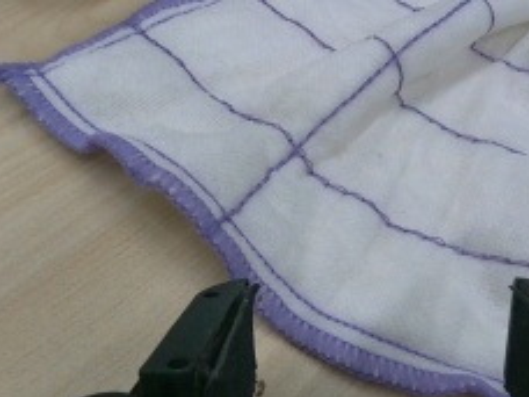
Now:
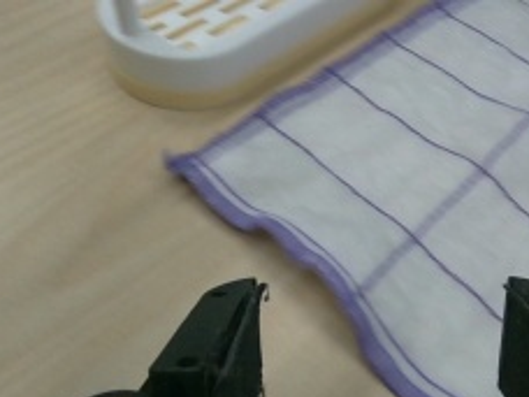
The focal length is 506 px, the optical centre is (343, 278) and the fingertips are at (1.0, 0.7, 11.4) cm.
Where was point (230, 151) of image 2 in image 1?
[79, 60]
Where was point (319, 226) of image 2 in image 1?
[180, 146]
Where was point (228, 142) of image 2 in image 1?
[81, 52]
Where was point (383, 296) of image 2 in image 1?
[258, 220]
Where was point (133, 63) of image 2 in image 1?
out of view
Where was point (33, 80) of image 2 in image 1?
out of view
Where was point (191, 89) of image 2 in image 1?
out of view
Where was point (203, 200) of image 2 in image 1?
[36, 115]
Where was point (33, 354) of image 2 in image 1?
out of view
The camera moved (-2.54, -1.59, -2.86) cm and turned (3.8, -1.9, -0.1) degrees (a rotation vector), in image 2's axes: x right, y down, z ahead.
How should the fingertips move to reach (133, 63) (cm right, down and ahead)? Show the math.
Same point in image 1: out of view, so can't triangulate
Estimated depth ≈ 19.6 cm
Right of the camera = (x - centre x) × depth / focal length = (133 - 343) × 19.6 / 506 = -8.1 cm
Down from the camera = (y - centre y) × depth / focal length = (63 - 278) × 19.6 / 506 = -8.3 cm
From the fingertips = (right, down, depth) - fingertips = (-8.1, -8.3, 19.6) - (1.0, 0.7, 11.4) = (-9.1, -9.0, 8.2) cm
Would closing now pinch that exact spot? no
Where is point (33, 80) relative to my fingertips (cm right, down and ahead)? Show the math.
Same point in image 1: out of view, so can't triangulate
Estimated depth ≈ 20.7 cm
Right of the camera ≈ -12.8 cm
Down from the camera ≈ -8.2 cm
From the fingertips = (right, down, depth) - fingertips = (-12.8, -8.2, 20.7) - (1.0, 0.7, 11.4) = (-13.8, -8.9, 9.3) cm
Would closing now pinch that exact spot? no
